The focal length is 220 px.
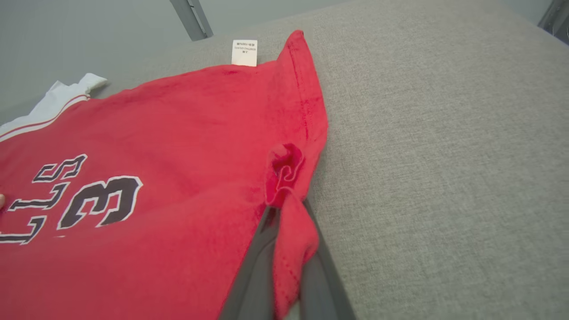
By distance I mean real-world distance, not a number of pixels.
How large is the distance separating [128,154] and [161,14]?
1.824ft

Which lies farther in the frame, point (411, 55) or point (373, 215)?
point (411, 55)

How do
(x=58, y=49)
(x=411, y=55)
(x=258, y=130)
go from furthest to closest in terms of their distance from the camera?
1. (x=58, y=49)
2. (x=411, y=55)
3. (x=258, y=130)

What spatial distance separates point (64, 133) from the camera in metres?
0.214

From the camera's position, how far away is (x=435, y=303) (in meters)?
0.104

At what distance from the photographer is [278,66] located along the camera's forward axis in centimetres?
18.2

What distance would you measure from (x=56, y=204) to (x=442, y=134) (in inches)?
11.33

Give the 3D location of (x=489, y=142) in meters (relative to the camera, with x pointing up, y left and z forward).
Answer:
(0.023, -0.135, 0.140)

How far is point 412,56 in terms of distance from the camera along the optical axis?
0.642 ft

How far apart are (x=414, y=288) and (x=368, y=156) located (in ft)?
0.266

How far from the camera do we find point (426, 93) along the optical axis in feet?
0.557

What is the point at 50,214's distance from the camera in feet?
0.514

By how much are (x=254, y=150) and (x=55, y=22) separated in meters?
0.750

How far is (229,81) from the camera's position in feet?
0.665

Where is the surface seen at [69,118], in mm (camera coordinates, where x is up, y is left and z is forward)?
(63, 229, 226)

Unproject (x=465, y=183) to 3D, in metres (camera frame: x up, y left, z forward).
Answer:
(-0.003, -0.109, 0.129)

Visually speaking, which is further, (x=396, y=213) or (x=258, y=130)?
(x=258, y=130)

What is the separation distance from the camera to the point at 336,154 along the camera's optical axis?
0.500ft

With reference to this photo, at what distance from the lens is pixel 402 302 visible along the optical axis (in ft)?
0.342

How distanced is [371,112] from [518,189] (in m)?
0.101

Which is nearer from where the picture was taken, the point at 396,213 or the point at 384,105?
the point at 396,213

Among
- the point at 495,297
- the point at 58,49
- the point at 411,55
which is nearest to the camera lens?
the point at 495,297

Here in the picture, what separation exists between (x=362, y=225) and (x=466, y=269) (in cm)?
5.5
